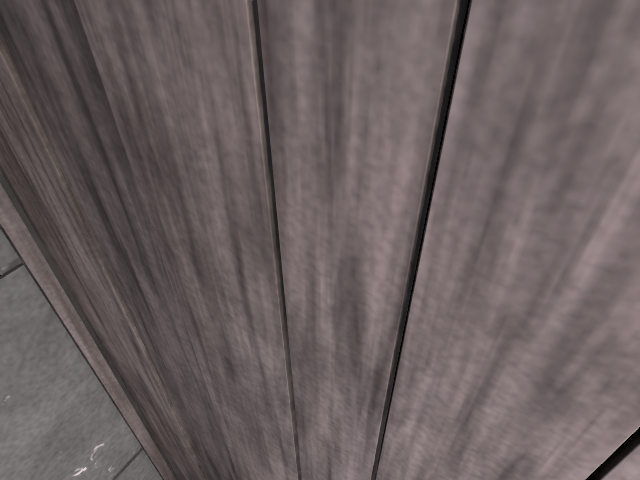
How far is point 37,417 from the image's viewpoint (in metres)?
1.051

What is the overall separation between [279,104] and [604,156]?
0.220 meters

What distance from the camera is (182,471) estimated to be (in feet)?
5.261

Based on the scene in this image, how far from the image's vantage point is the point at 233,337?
639 mm

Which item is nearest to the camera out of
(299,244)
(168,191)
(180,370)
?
(299,244)

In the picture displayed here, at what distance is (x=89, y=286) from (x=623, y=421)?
91.0 cm

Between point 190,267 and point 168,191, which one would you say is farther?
point 190,267

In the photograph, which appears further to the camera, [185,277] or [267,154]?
[185,277]

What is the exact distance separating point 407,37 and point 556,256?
16.6 centimetres

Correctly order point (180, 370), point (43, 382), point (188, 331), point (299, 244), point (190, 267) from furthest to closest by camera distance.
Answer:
point (43, 382) > point (180, 370) > point (188, 331) > point (190, 267) > point (299, 244)

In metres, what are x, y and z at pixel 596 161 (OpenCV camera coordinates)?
(0.149, -0.042, 0.235)

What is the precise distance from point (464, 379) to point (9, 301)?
2.984 ft

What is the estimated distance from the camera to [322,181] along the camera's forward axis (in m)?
0.359

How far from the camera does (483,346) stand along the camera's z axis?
1.191 ft

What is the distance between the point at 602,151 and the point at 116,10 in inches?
15.25

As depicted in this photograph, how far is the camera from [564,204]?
0.258 metres

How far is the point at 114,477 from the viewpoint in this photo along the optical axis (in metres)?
1.405

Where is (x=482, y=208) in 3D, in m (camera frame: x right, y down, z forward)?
(0.108, -0.021, 0.289)

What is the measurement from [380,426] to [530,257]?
35.0 centimetres

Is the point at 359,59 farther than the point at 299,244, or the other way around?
the point at 299,244

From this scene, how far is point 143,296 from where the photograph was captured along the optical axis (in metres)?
0.766

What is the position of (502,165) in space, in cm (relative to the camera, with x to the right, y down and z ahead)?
(11.1, -4.5, 26.5)

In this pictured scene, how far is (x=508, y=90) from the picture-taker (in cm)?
23.9
